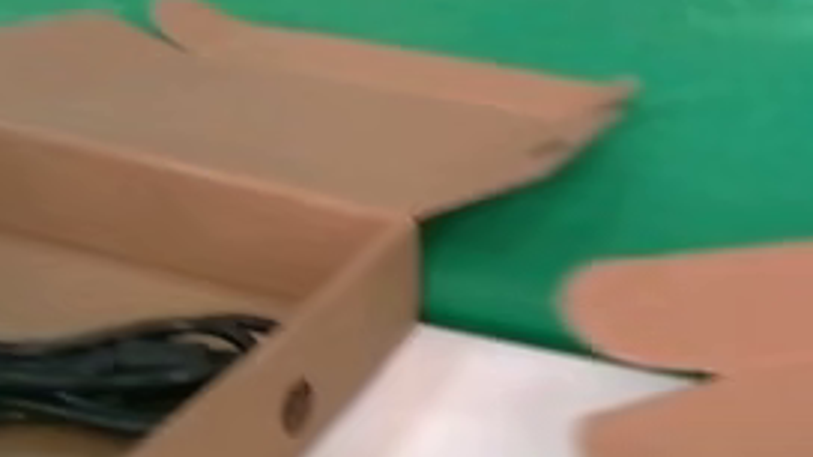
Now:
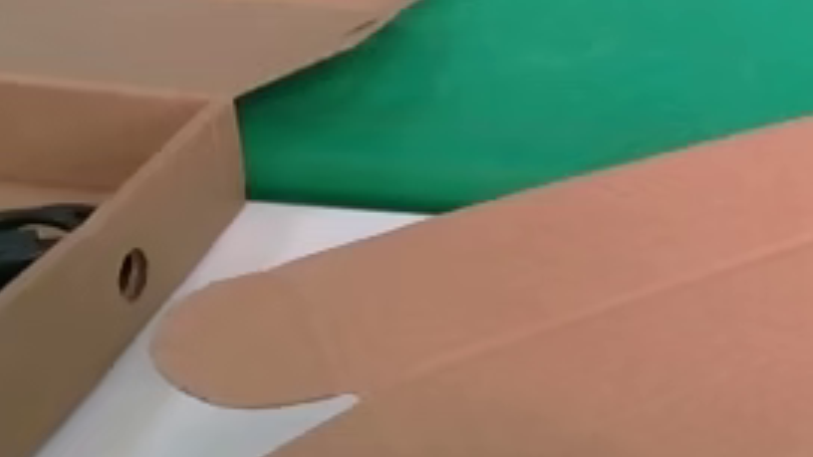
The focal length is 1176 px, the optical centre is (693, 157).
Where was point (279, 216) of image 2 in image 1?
[450, 346]
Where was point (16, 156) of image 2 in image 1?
[199, 251]
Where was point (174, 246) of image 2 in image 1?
[340, 376]
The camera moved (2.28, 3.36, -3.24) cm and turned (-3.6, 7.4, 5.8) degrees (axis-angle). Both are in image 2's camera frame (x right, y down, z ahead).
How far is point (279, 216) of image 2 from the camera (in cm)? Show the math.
Same point in image 1: (450, 346)
Lens distortion: small
Corrected for the turn = (450, 346) rotated by (3.6, -7.4, -5.8) degrees = (307, 308)
Shift in y = 308 − 216 = 92 px
Pixels from centre = 308 − 157 = 151 px
Depth = (focal length × move down − pixels from centre × move ahead) / shift = (1176 × 3.36 − 151 × (-3.24)) / 92 = (3951.36 − (-489.24)) / 92 = 4440.6 / 92 = 48.3 cm
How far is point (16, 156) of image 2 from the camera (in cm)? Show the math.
Same point in image 1: (199, 251)
Lens distortion: small
Corrected for the turn = (199, 251) rotated by (3.6, -7.4, -5.8) degrees = (21, 241)
Shift in y = 241 − 156 = 85 px
Pixels from centre = 241 − 157 = 84 px
Depth = (focal length × move down − pixels from centre × move ahead) / shift = (1176 × 3.36 − 84 × (-3.24)) / 85 = (3951.36 − (-272.16)) / 85 = 4223.52 / 85 = 49.7 cm
